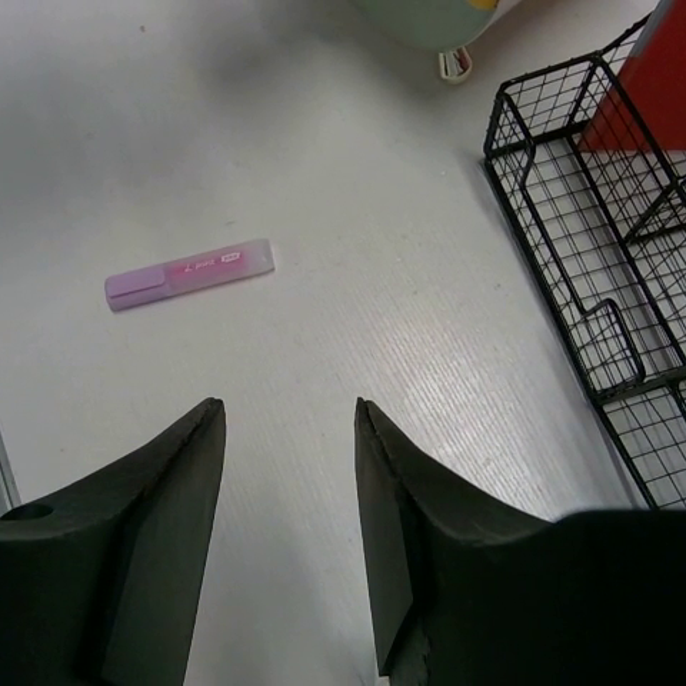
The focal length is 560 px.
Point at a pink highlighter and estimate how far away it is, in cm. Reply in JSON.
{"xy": [243, 260], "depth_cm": 37.7}
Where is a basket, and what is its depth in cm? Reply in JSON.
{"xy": [643, 239], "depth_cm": 35.7}
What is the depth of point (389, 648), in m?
0.087
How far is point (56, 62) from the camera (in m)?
0.459
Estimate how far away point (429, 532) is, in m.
0.067
